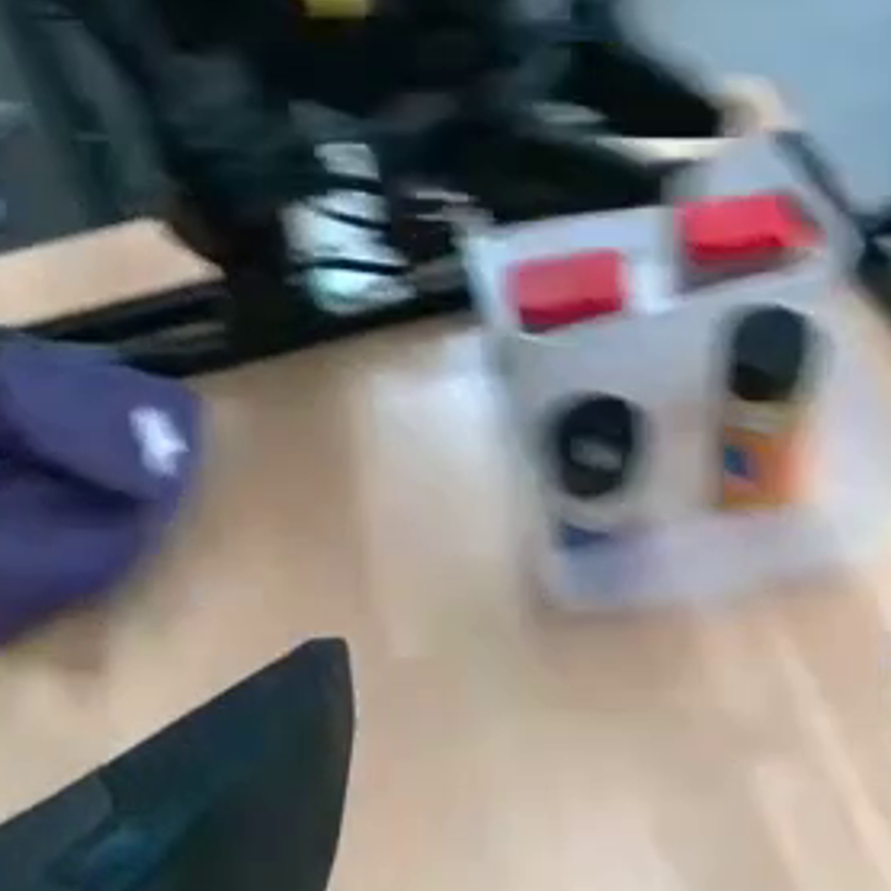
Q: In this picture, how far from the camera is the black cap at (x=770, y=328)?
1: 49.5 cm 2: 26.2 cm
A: 1
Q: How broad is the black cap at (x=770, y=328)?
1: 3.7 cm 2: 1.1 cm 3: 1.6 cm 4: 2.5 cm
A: 1
